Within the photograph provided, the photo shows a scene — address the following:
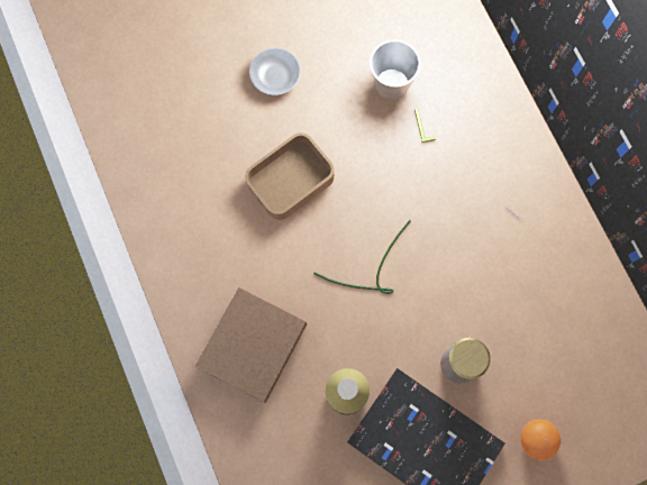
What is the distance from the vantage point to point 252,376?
1.30 m

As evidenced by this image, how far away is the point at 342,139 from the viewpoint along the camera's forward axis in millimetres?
1436

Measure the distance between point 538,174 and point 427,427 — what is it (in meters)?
0.51

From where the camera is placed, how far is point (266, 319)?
132.2 cm

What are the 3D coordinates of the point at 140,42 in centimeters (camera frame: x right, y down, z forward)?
(-34.8, -38.3, 149.2)

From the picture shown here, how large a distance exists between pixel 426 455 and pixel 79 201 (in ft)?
2.26

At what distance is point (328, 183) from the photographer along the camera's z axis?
139.8 centimetres

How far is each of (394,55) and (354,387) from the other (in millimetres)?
637

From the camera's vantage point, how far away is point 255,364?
1.30 meters

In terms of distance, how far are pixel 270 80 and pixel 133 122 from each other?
0.27 metres

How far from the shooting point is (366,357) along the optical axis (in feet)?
4.40

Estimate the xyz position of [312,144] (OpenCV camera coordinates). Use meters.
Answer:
(-0.019, -0.178, 1.396)

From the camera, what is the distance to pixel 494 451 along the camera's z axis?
1279mm

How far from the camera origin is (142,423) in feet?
7.07

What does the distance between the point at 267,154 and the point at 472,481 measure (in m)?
0.67

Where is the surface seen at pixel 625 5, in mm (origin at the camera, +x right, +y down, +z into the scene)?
(564, -444, 1416)

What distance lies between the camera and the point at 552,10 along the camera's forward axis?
1.70m
